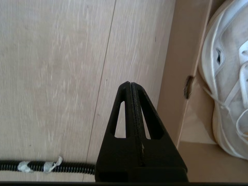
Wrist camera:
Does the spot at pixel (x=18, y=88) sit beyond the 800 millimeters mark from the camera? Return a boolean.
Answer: false
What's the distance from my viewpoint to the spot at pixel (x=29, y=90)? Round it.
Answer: 33 centimeters from the camera.
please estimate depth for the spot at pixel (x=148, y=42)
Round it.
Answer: The camera is 31 centimeters from the spot at pixel (x=148, y=42).
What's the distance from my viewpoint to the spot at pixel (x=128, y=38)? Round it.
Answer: The spot at pixel (x=128, y=38) sits about 31 centimeters away.
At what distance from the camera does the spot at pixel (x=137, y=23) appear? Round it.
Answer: Approximately 30 centimeters.
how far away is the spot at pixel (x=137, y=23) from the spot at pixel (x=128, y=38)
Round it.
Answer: Somewhere around 3 centimeters.
